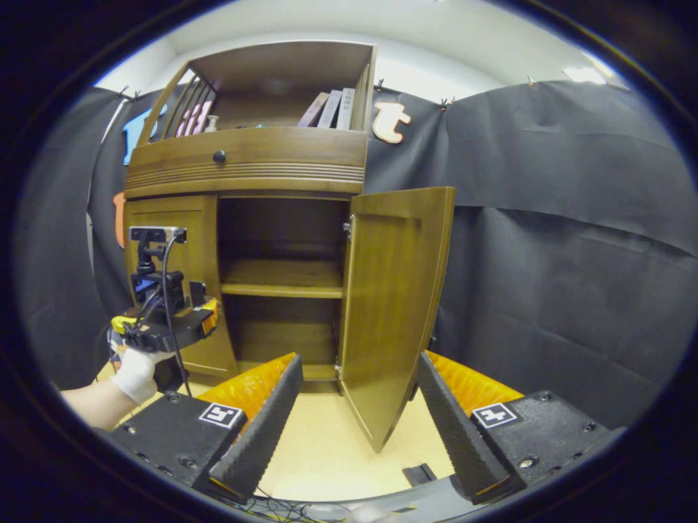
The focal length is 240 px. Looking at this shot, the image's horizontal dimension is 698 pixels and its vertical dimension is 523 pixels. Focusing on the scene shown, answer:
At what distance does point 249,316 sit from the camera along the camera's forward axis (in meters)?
0.866

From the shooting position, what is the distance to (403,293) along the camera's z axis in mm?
247

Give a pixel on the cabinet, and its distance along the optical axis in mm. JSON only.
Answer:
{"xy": [249, 163], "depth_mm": 381}

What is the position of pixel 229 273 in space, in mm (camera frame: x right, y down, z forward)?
(-320, 34, 562)

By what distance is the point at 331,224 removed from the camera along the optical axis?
0.857m

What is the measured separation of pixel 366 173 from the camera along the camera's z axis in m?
0.989

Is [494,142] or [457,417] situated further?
[494,142]

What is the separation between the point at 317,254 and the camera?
34.44 inches

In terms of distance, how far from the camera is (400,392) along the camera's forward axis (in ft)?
0.779

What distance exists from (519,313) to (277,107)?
1248 millimetres

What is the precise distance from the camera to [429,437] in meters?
0.394

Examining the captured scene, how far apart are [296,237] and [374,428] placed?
2.394ft

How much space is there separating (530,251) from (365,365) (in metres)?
0.687

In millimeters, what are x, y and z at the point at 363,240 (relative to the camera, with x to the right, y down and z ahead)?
(24, -41, 386)

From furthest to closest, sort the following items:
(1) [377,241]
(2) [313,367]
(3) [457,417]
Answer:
1. (2) [313,367]
2. (1) [377,241]
3. (3) [457,417]

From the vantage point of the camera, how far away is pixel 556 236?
0.516 meters

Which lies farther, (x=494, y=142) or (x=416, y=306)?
(x=494, y=142)

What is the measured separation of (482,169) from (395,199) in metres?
0.870
